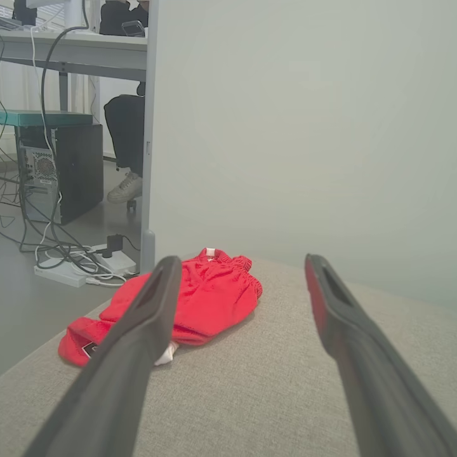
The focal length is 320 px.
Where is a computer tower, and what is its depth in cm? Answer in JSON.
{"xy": [66, 172], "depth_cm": 156.0}
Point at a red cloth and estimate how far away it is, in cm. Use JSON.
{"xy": [221, 291], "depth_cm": 39.0}
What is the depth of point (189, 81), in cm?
82.1
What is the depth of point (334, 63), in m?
0.699
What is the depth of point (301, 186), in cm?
80.6
